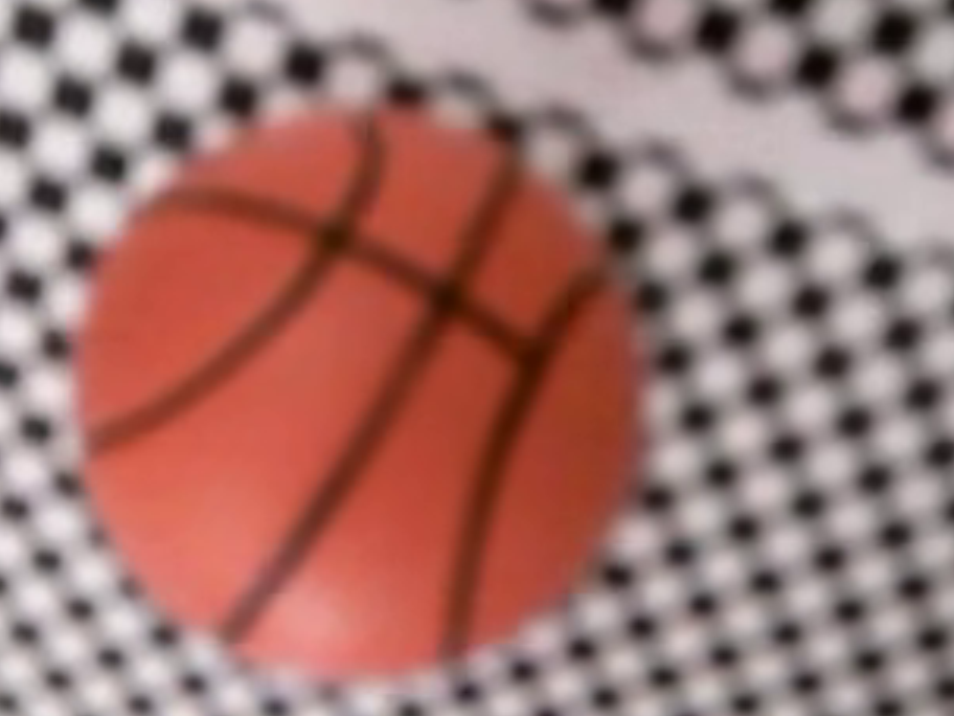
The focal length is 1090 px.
In camera coordinates, the basketball at 356,368 has a depth of nine centimetres.
Measured across, the basketball at 356,368 comes to five centimetres.
